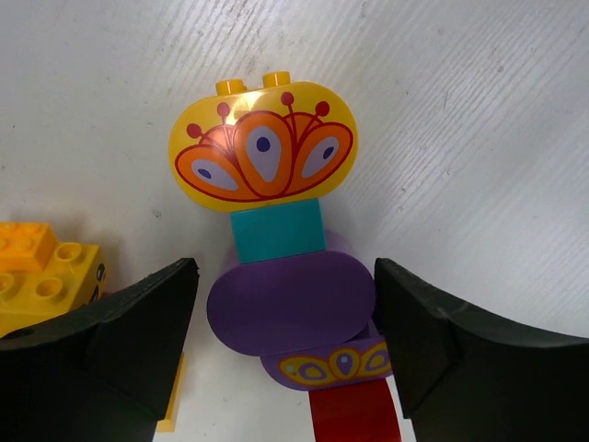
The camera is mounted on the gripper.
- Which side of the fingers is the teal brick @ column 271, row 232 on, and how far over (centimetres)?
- Left by 0.3cm
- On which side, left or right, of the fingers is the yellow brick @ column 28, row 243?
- Left
